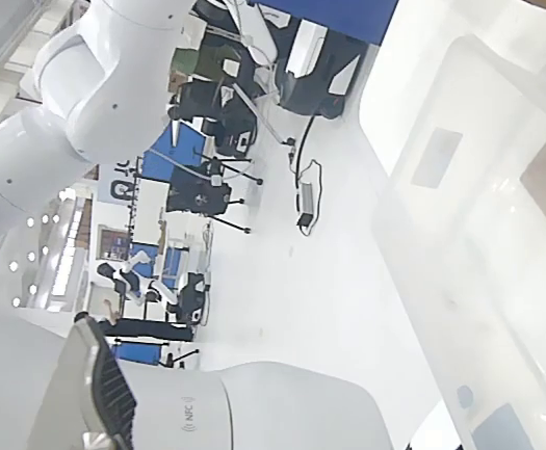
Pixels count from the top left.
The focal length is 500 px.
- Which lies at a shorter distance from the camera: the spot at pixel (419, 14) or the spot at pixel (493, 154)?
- The spot at pixel (493, 154)
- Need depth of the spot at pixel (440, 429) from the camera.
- 98.8 cm
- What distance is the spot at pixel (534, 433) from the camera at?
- 35.4 cm
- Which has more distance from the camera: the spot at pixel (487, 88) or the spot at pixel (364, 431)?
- The spot at pixel (364, 431)
